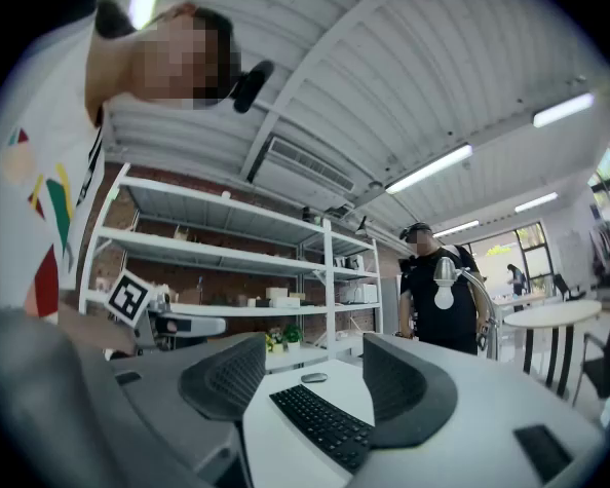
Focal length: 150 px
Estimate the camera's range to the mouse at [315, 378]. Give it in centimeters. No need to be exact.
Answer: 48 cm.
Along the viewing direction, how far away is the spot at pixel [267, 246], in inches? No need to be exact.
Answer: 76 in.
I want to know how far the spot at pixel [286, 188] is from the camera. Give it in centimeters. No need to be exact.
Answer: 209 cm.
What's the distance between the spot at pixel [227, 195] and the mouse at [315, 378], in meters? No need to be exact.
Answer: 1.40 m.
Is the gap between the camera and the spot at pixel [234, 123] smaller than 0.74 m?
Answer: Nope.
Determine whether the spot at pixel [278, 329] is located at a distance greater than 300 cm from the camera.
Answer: Nope.
